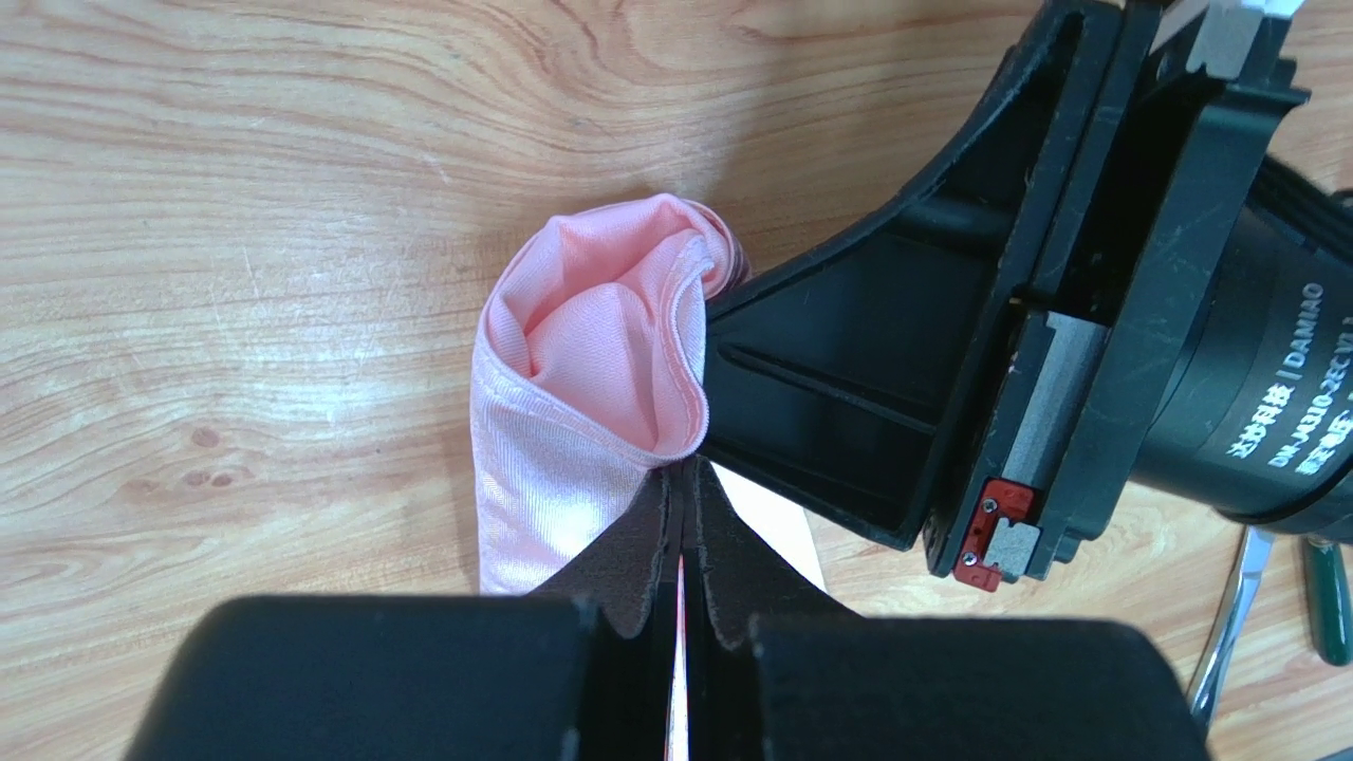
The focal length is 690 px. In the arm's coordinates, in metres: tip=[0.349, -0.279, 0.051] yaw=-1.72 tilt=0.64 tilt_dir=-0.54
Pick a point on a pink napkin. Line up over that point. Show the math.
Pink napkin: pixel (579, 372)
Going straight down, the gripper lands at: (643, 415)
Offset right in the image: about -0.020 m
Offset up in the image: about 0.021 m
Image right, in the arm's axes = (cos(yaw), sin(yaw)) = (cos(-1.72), sin(-1.72)) = (-0.149, -0.989)
Image up, in the arm's axes = (-sin(yaw), cos(yaw)) = (0.989, -0.149)
Move = offset right * image right + offset up * image up = -0.020 * (-0.149, -0.989) + 0.021 * (0.989, -0.149) = (0.024, 0.017) m
Target = tip + move = (0.349, -0.279) + (0.024, 0.017) = (0.373, -0.262) m
Length of the move = sqrt(0.024^2 + 0.017^2) = 0.029 m
Lined up before the move (within 0.02 m)? 0.029 >= 0.02, so no
